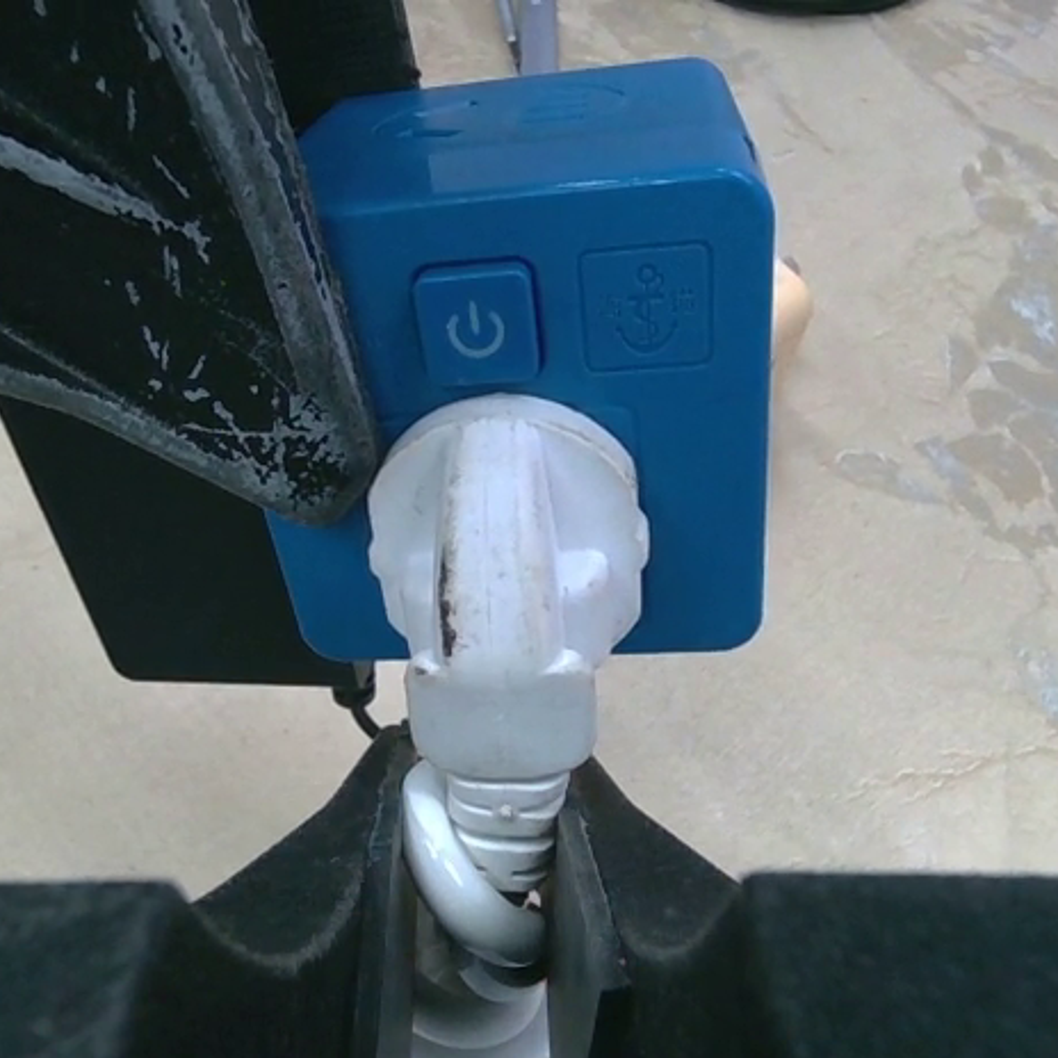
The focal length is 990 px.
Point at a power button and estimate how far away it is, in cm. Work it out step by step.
Position in the image: (473, 297)
Endpoints: (471, 264), (483, 384)
Span in pixels = sqrt((483 - 471)^2 + (384 - 264)^2) = 121 px
Physical span ≈ 1.2 cm
Depth = focal length * physical span / span in pixels = 990 * 1.2 / 121 = 9.8 cm
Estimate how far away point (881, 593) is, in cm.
28.8
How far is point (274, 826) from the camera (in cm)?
26.2
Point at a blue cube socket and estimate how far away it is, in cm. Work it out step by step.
Position in the image: (539, 204)
Endpoints: (373, 394), (769, 345)
Span in pixels = sqrt((769 - 373)^2 + (394 - 345)^2) = 399 px
Physical span ≈ 4.1 cm
Depth = focal length * physical span / span in pixels = 990 * 4.1 / 399 = 10.2 cm
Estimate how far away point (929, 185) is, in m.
0.355
